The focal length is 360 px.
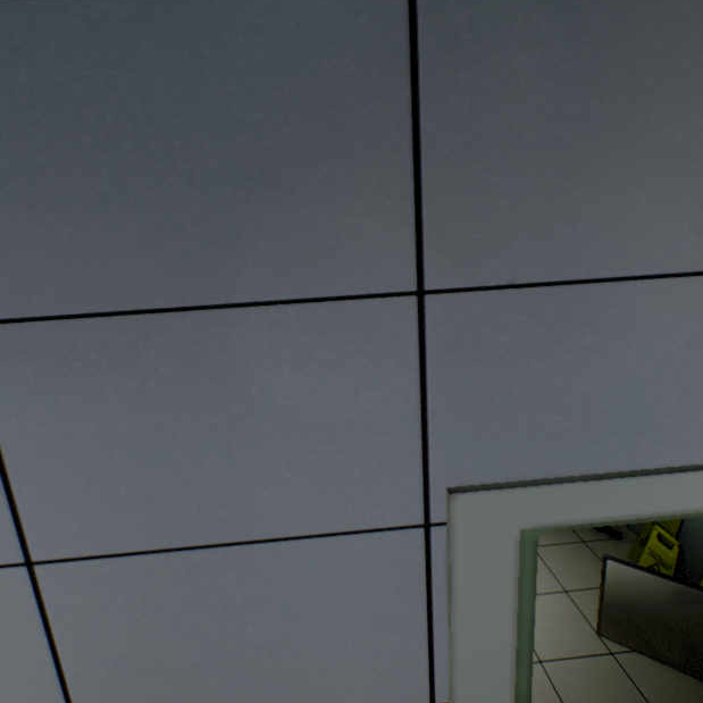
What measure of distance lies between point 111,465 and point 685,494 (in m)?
1.17

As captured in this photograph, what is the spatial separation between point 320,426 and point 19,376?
0.55m

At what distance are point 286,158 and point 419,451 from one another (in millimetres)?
597

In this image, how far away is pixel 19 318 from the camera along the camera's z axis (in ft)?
2.12

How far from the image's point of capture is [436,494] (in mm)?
758

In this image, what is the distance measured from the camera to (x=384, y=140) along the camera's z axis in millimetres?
616

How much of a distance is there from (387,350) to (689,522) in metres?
3.63

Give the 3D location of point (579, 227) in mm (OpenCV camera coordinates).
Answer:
(419, -227, 662)

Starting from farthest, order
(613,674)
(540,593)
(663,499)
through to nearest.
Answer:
(540,593)
(613,674)
(663,499)

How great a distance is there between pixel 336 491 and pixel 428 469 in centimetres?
19

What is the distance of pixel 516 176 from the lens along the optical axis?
0.64 m

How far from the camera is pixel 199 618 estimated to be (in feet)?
2.59

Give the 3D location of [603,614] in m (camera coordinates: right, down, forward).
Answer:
(1.71, 1.78, 2.46)

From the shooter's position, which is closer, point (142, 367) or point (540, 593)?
point (142, 367)

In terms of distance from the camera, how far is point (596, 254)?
26.5 inches

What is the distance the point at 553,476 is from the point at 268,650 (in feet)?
2.41

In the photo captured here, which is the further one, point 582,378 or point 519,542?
point 519,542

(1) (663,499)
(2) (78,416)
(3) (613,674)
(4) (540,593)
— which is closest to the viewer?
(2) (78,416)

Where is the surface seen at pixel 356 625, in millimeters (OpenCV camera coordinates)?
(11, 611, 814)

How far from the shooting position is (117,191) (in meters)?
0.61

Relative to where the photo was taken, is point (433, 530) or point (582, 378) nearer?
point (582, 378)

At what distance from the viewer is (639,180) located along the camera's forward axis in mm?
650

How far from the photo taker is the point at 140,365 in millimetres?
673
